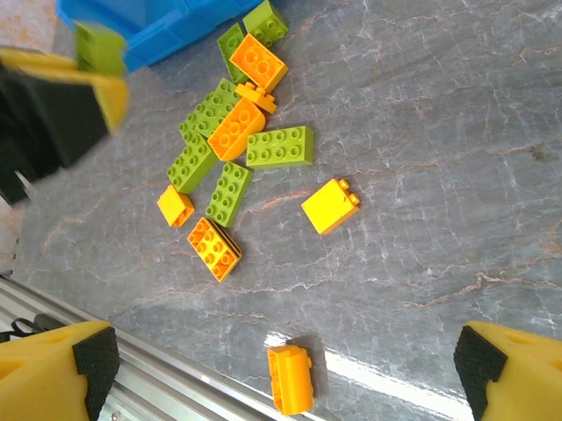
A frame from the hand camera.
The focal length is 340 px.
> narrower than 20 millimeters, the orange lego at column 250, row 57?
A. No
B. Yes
A
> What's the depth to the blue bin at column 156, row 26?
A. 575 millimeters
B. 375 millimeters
B
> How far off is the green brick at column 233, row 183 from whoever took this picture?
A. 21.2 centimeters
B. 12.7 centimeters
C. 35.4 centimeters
C
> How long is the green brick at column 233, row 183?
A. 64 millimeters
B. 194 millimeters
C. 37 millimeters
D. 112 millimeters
A
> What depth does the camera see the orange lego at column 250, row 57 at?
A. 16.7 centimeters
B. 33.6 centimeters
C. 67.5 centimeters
B
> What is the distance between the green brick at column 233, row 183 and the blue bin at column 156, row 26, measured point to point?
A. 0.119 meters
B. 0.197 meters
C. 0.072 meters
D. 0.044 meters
B
